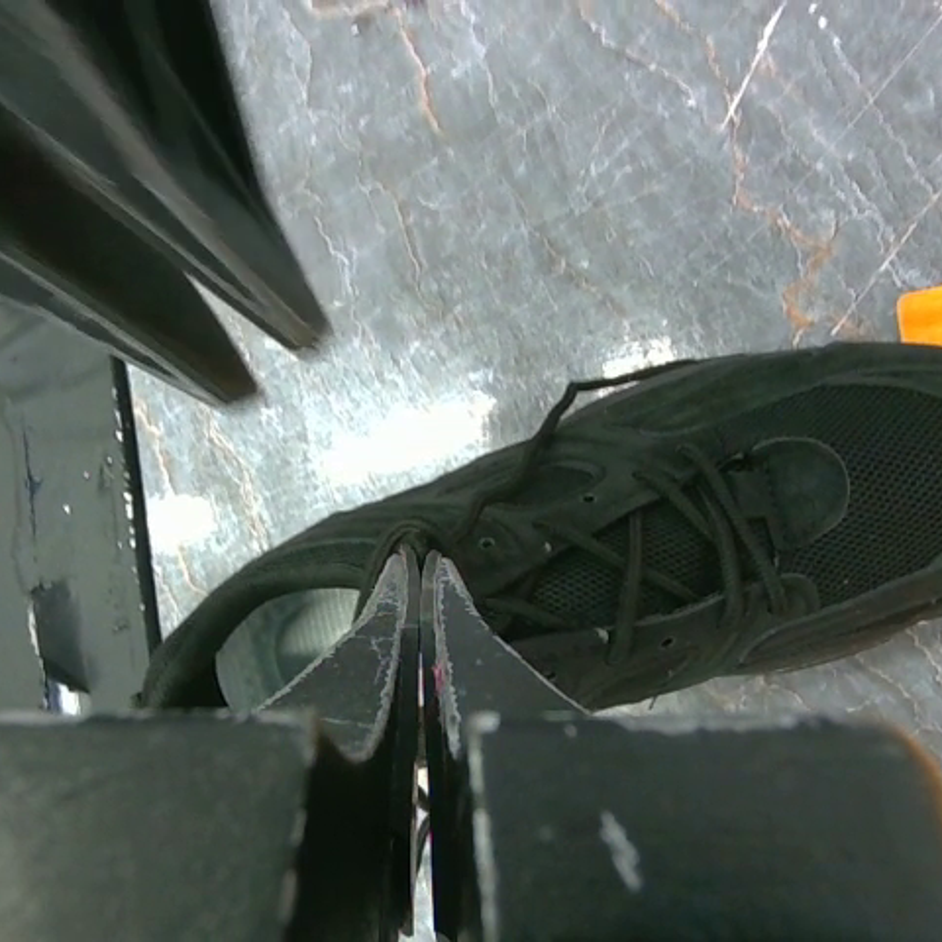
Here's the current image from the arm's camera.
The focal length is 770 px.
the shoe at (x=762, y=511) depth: 20 cm
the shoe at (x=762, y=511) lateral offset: 9 cm right
